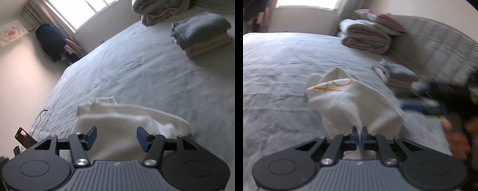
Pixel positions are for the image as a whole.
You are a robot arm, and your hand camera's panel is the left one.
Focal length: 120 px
Measured from the camera, point <118, 70> is 0.53 metres away.
The vector from point <143, 15> to point <118, 70> has a length of 0.59 metres.
The scene depth at point <84, 15> is 2.03 metres.
Looking through the camera, point <125, 8> is about 1.79 metres away.
The estimated depth of point <89, 23> from the camera is 2.06 metres.
